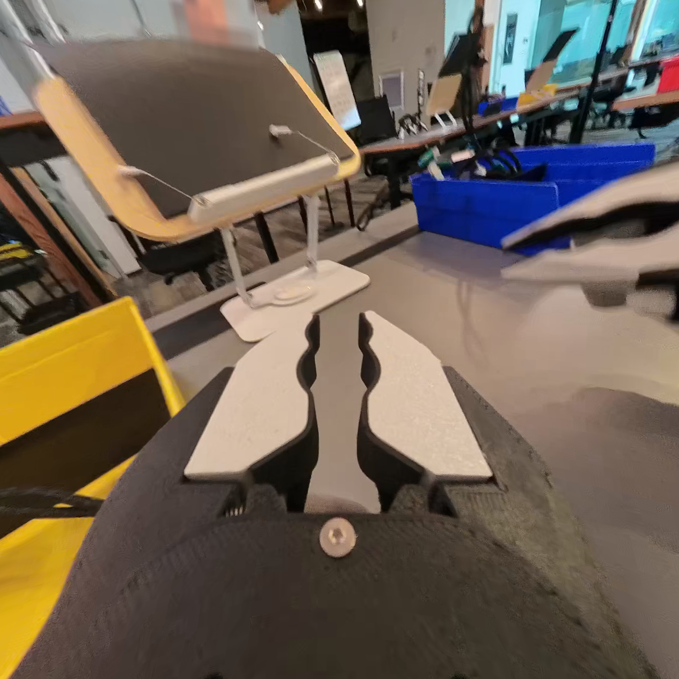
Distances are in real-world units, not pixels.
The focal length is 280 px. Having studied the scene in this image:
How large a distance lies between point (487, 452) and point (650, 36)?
8.077 meters

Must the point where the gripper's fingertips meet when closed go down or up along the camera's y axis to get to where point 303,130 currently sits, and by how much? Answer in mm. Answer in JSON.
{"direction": "up", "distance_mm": 289}

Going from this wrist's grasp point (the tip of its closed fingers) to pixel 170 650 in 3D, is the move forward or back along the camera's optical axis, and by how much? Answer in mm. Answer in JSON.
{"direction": "back", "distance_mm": 105}

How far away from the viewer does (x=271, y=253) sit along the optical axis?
2.079 m

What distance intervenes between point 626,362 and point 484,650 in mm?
314

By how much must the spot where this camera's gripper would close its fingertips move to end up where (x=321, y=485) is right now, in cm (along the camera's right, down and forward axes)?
(-1.4, 12.3, 7.7)

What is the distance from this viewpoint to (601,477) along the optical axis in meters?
0.185

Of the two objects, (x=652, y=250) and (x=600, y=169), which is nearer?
(x=652, y=250)

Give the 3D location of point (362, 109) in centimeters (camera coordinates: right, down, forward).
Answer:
(22.4, -225.6, 279.8)

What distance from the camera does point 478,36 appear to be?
6.512 ft

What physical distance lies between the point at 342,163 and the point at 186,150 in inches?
8.12

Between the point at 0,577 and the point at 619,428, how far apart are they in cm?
47.0

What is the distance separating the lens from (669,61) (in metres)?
1.118

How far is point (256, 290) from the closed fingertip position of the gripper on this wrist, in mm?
418

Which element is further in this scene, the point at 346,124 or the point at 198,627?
the point at 346,124

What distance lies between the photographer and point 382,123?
2894 millimetres

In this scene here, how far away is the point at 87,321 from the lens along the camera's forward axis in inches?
12.47

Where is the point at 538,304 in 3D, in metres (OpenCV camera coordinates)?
(0.234, -0.041, 0.335)

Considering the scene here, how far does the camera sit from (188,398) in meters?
0.331

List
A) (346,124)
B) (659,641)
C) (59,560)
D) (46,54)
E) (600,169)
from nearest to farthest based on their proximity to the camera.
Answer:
1. (659,641)
2. (59,560)
3. (46,54)
4. (600,169)
5. (346,124)

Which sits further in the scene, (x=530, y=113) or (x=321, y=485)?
(x=530, y=113)

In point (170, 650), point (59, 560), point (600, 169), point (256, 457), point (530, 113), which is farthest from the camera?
point (530, 113)

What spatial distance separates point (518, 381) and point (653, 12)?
316.72 inches

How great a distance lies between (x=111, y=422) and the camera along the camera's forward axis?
24.4cm

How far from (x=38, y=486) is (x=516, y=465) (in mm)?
340

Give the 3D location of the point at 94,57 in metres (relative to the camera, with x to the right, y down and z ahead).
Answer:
(-0.296, -0.342, 0.345)

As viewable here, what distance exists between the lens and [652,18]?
4.400 metres
